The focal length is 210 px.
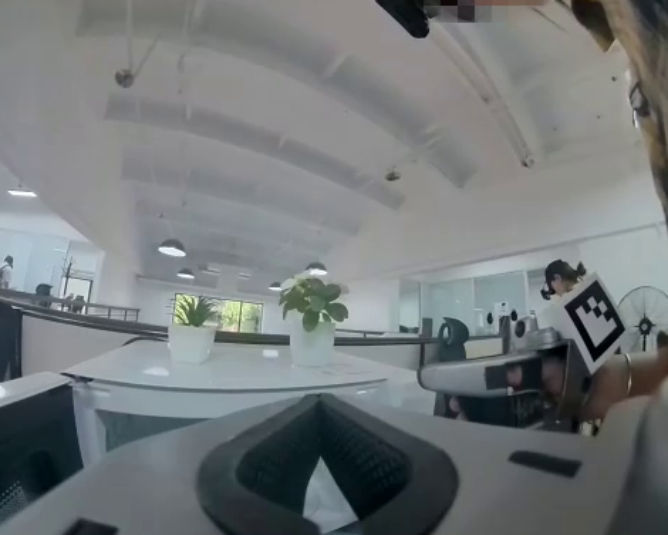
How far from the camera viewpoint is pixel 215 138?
8.739 ft

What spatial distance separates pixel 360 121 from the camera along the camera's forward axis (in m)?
2.552

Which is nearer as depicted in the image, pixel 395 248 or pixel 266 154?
pixel 266 154

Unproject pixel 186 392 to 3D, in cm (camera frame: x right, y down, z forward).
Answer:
(-12.6, 10.6, 14.2)

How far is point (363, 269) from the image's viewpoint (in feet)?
15.962

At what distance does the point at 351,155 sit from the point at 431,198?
5.633 ft

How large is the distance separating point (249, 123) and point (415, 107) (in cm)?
217.8

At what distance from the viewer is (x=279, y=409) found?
0.267 feet

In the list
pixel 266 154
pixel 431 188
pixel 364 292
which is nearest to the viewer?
pixel 266 154

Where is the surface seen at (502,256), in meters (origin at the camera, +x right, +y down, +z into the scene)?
(2.450, -0.188, 2.727)

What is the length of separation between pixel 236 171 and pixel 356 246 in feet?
10.136

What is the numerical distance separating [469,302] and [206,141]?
5.707 m

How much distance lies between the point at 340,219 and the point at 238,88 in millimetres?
3156

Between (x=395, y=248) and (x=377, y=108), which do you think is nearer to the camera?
(x=377, y=108)

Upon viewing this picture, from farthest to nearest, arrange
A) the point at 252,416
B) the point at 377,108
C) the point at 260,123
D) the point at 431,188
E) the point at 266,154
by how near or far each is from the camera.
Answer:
the point at 431,188, the point at 266,154, the point at 260,123, the point at 377,108, the point at 252,416

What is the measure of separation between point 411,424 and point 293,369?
23.2 centimetres

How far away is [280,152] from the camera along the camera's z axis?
3.107 metres

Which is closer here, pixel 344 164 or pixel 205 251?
pixel 344 164

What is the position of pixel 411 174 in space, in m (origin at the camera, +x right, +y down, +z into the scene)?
(1.310, -1.572, 3.415)

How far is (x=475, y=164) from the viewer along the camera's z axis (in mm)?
2897

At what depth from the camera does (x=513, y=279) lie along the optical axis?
3556mm

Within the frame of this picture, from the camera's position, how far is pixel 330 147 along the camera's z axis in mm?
3057

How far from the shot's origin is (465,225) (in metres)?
3.193
